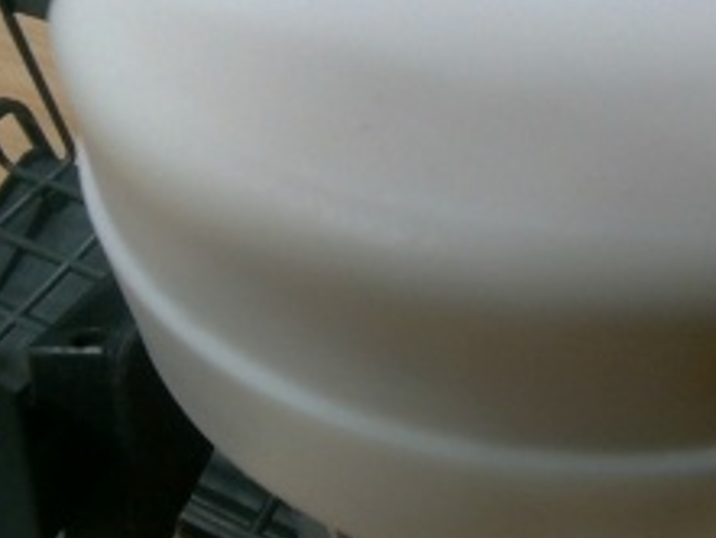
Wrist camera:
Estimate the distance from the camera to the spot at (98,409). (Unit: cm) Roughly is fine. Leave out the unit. 7
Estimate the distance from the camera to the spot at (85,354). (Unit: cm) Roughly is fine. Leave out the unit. 7
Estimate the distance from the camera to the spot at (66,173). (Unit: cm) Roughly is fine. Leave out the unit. 22
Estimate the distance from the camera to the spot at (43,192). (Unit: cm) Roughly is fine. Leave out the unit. 21
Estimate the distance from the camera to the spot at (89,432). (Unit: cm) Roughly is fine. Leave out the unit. 7
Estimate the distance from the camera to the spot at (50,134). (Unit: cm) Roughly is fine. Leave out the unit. 30
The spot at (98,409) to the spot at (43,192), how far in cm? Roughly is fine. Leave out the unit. 16
